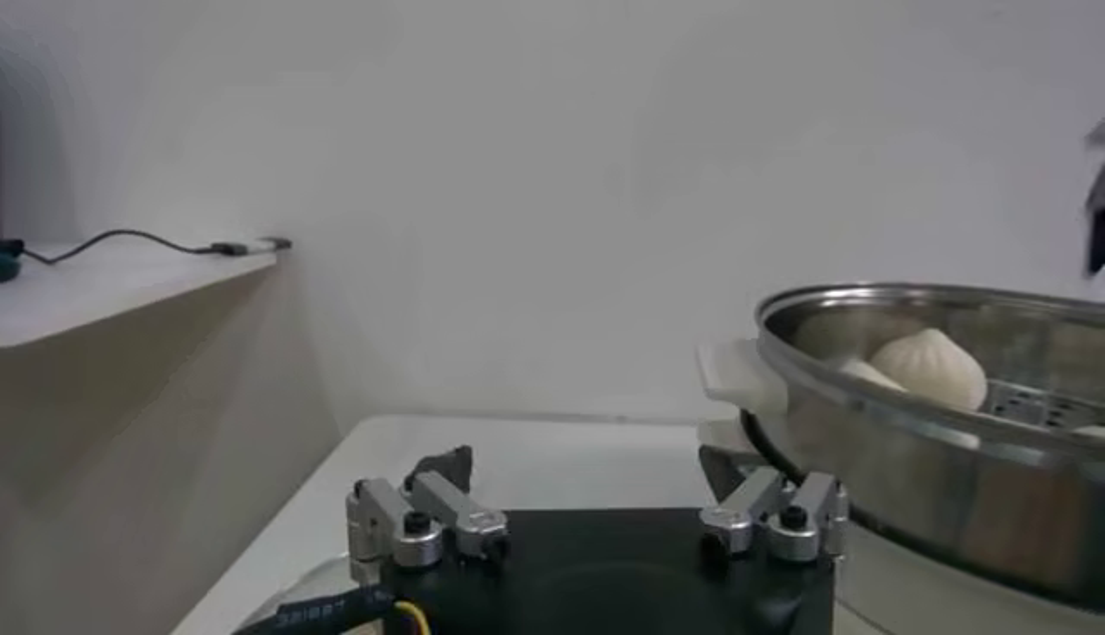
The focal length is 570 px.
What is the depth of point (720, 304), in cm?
66.5
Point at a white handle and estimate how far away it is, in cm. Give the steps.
Position in the image: (743, 382)
Opposite edges: (701, 377), (779, 377)
Span in pixels = 779 − 701 = 78 px
Physical span ≈ 4.4 cm
Distance = focal length × physical span ÷ span in pixels = 570 × 4.4 ÷ 78 = 32.2 cm
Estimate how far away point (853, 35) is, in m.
0.57
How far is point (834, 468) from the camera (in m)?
0.29
